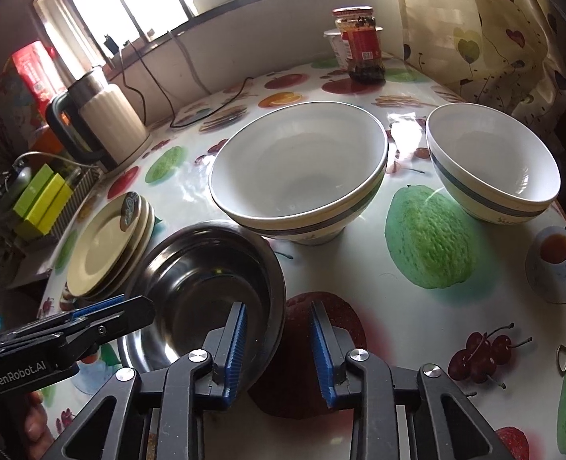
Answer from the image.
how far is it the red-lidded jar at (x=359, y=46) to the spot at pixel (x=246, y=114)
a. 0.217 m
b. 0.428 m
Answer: a
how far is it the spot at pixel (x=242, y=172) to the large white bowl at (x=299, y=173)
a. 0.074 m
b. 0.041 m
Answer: b
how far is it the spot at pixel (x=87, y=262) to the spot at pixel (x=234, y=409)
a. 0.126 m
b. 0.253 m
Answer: b
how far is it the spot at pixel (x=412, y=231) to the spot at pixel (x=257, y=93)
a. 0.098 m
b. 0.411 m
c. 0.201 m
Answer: b
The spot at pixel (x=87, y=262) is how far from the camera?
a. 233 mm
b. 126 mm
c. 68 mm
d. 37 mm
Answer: a
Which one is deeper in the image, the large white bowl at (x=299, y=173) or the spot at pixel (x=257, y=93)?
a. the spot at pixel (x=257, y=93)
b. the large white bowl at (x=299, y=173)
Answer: a
